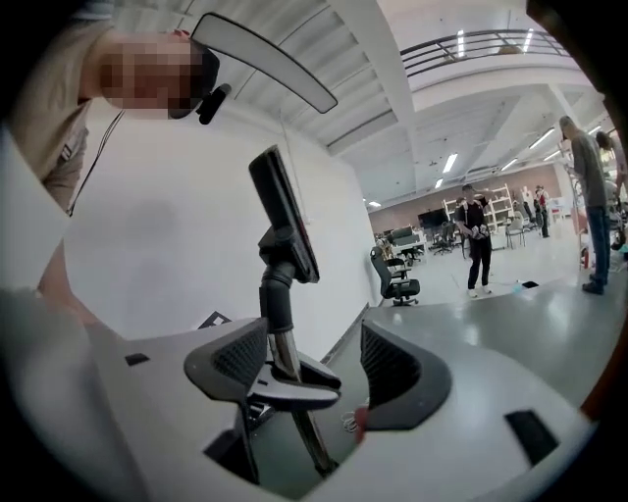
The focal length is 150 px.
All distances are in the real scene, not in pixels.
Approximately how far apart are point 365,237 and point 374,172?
196.5cm

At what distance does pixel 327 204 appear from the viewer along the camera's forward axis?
1719mm

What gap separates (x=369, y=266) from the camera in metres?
2.34

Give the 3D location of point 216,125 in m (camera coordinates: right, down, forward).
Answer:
(-0.736, -0.939, 0.801)

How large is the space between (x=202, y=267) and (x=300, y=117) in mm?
1854

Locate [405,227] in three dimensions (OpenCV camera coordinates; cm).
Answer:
(270.6, -63.2, 396.2)

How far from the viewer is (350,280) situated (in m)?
1.76

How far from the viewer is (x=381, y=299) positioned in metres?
2.50

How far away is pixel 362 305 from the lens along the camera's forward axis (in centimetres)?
188.0

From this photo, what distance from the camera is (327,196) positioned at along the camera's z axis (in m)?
1.76

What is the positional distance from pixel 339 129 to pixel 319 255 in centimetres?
179.6

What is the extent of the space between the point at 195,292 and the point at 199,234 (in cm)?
30.0

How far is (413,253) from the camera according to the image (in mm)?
4145

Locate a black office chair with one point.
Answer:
(394, 279)

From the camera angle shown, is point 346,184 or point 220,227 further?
point 346,184

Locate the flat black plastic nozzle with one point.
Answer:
(286, 217)

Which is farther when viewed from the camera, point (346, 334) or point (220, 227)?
point (346, 334)

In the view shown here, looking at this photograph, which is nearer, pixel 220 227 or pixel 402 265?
pixel 220 227

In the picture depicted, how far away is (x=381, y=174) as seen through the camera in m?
3.40
